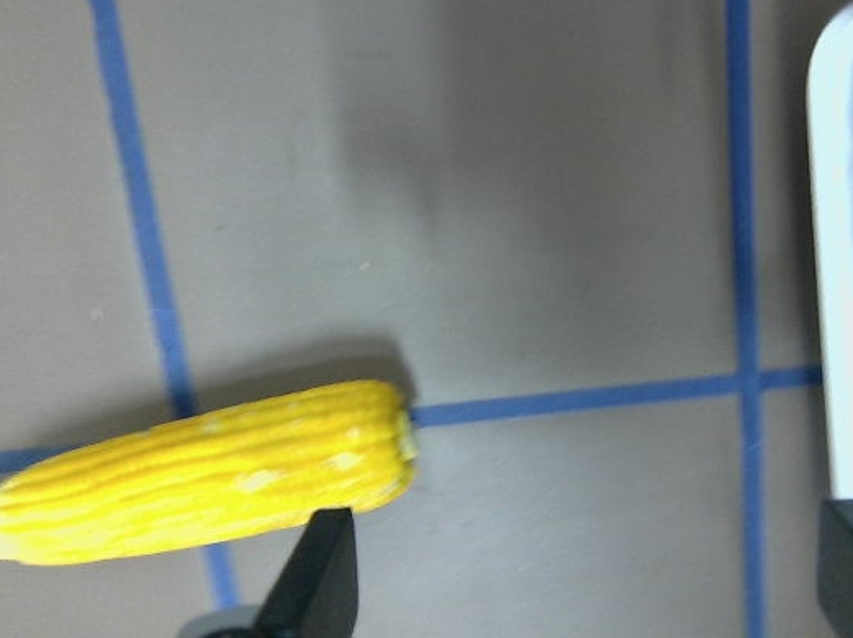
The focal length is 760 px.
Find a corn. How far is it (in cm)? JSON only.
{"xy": [246, 470], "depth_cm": 27.4}
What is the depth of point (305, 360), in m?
0.313
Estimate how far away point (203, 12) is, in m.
0.279
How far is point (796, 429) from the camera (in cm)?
34.4
